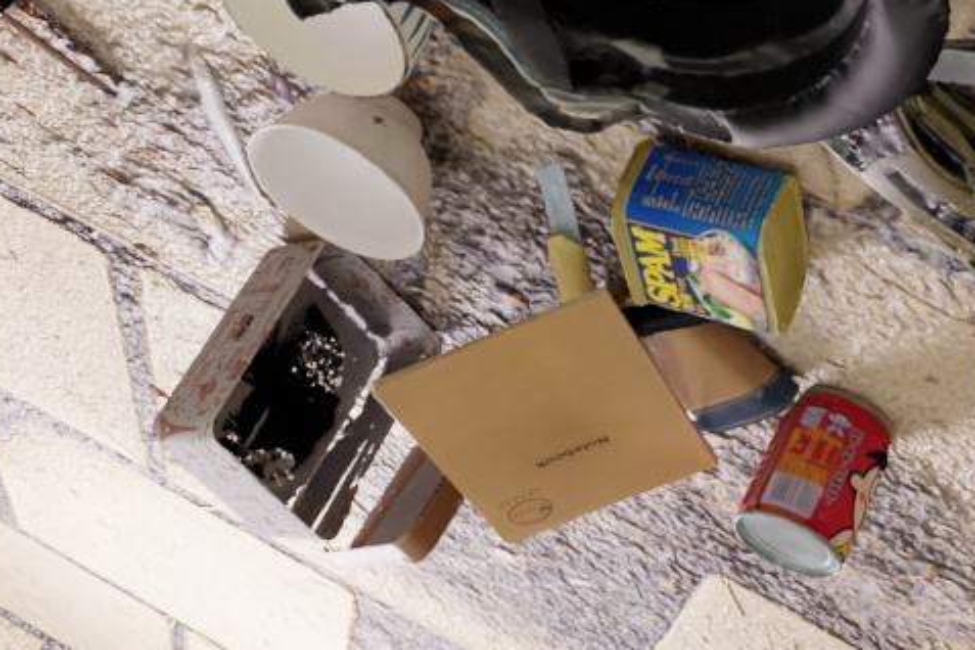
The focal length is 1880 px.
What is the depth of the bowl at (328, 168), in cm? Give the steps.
Edges: (251, 171), (432, 171)
True size ≈ 10.6 cm
Size in the image = 432 - 251 = 181 px
Depth = focal length · true size / size in the image = 1880 · 10.6 / 181 = 110.1 cm
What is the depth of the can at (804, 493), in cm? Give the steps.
Edges: (852, 394), (776, 567)
True size ≈ 11.0 cm
Size in the image = √((852 - 776)² + (567 - 394)²) = 189 px
Depth = focal length · true size / size in the image = 1880 · 11.0 / 189 = 109.4 cm
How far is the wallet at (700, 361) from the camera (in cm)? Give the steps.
Edges: (648, 304), (729, 431)
True size ≈ 9.0 cm
Size in the image = √((729 - 648)² + (431 - 304)²) = 151 px
Depth = focal length · true size / size in the image = 1880 · 9.0 / 151 = 112.1 cm
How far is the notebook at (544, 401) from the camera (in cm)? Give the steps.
Edges: (374, 388), (713, 464)
True size ≈ 20.7 cm
Size in the image = √((713 - 374)² + (464 - 388)²) = 347 px
Depth = focal length · true size / size in the image = 1880 · 20.7 / 347 = 112.1 cm
